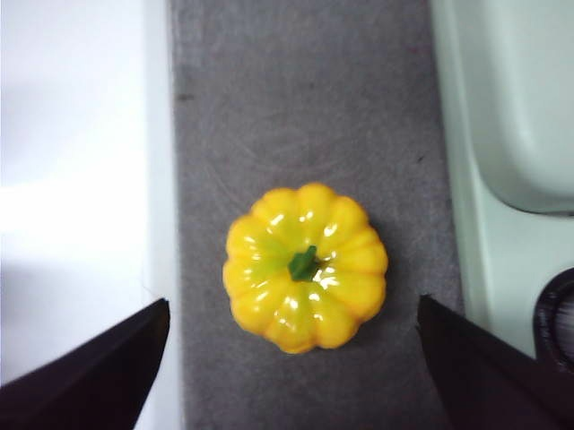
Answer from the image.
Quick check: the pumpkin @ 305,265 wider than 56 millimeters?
Yes.
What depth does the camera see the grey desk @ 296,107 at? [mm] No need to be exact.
About 240 millimeters.
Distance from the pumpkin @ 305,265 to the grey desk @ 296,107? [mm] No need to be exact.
About 113 millimeters.
